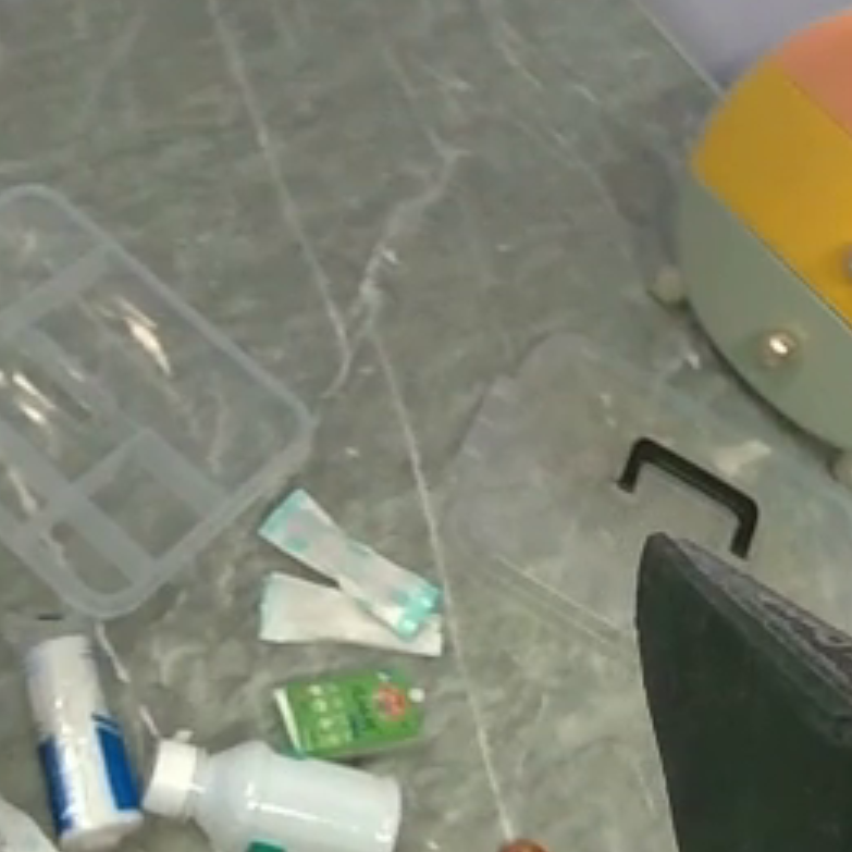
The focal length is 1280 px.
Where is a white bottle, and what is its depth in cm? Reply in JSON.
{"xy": [279, 811], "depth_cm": 49.7}
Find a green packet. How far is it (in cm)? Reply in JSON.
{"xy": [357, 713], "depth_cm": 55.3}
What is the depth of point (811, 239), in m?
0.68
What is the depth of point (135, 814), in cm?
49.4
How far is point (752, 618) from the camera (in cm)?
11.9
